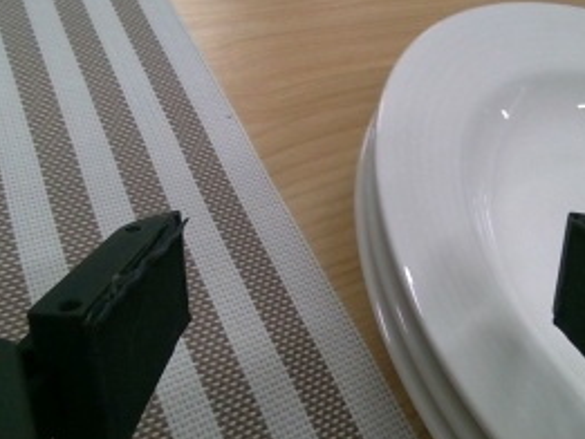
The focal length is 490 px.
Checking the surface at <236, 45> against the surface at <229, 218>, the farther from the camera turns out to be the surface at <236, 45>.
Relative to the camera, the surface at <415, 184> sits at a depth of 4.8 in.
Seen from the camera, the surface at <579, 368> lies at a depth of 5.3 in.
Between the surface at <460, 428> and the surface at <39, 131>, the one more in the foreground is the surface at <460, 428>.
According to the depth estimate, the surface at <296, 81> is 8.4 in from the camera.
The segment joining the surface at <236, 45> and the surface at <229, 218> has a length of 3.7 in.
